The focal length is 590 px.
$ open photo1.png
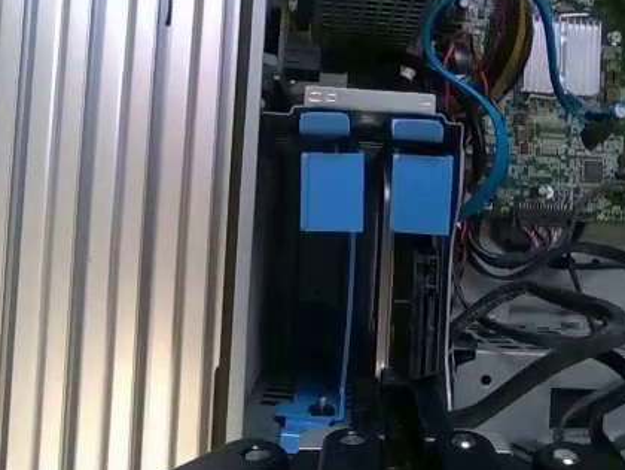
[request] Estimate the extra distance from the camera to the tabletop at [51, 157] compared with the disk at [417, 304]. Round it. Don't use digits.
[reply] Six inches
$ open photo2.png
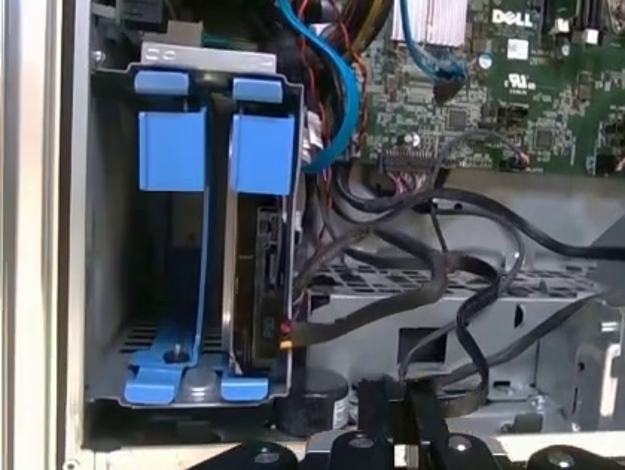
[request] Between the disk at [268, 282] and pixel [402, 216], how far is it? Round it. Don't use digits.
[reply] Six inches
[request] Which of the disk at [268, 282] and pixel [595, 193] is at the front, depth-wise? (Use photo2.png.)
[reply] The disk at [268, 282]
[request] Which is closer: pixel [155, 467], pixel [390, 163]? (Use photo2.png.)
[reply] Pixel [155, 467]
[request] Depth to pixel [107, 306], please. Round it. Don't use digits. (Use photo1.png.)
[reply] Fourteen inches
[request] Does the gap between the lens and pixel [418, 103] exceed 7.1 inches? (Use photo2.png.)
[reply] Yes
